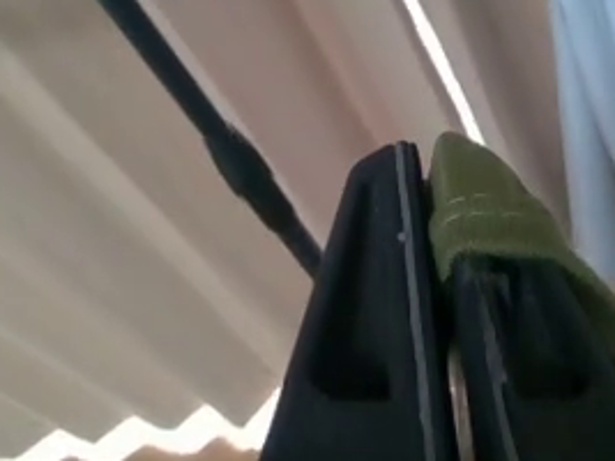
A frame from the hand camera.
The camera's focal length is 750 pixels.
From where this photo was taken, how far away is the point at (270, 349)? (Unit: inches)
~53.5 in
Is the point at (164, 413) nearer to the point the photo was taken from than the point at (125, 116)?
no
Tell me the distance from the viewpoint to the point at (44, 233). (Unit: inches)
~43.8 in
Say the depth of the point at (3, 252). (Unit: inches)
~44.9 in
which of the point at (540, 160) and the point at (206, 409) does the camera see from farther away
the point at (206, 409)
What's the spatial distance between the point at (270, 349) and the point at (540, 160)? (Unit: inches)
~24.6 in
